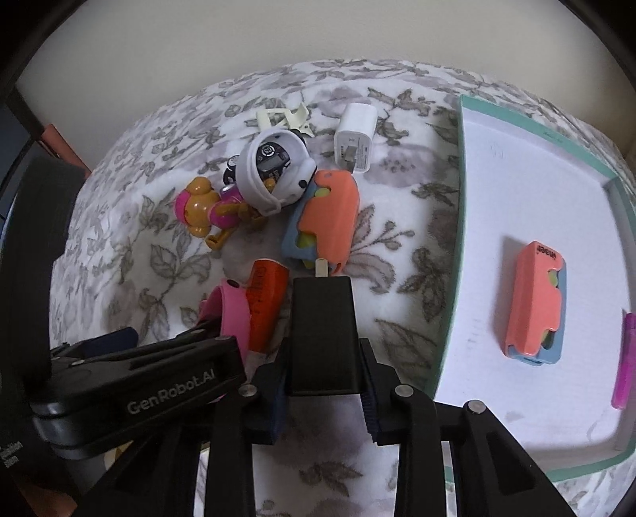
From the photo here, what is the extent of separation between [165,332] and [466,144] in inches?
11.67

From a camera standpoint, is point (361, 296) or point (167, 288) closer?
point (361, 296)

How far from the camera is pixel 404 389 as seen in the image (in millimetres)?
75

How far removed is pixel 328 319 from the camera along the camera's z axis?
0.326 feet

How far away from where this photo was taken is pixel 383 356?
12.6 cm

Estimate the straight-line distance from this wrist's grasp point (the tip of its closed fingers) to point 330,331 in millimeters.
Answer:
36

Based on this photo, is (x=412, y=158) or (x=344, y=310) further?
(x=412, y=158)

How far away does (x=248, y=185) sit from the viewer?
136mm

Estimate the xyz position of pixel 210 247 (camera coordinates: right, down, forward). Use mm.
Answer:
(-81, -24, 165)

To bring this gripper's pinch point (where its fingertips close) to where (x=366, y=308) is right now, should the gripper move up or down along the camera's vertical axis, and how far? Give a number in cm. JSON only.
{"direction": "up", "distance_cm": 2.1}

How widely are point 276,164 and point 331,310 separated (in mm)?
127

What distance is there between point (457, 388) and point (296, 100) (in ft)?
1.039

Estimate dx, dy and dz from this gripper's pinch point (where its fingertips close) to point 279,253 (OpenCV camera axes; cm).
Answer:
(-3.0, -5.4, 3.3)

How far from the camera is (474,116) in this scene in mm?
169

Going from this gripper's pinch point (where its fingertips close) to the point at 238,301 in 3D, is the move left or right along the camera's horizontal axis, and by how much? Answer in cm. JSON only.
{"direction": "left", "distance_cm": 4.5}

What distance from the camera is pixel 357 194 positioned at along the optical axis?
15.0 cm

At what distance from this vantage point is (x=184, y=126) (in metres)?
0.301

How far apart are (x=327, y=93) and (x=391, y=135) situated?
0.367 feet

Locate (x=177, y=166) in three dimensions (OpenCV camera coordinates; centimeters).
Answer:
(-18.2, -14.3, 24.5)

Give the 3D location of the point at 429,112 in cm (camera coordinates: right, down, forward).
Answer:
(11.1, -17.4, 19.3)

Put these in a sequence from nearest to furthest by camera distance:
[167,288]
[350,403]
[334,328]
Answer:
[334,328] < [350,403] < [167,288]

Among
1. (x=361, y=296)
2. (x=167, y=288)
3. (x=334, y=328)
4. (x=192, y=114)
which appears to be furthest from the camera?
(x=192, y=114)

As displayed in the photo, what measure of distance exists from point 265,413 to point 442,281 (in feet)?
0.389

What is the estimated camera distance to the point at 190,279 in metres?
0.171

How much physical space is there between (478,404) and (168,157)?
402 mm

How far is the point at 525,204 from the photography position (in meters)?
0.135

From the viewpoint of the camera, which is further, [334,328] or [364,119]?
[364,119]
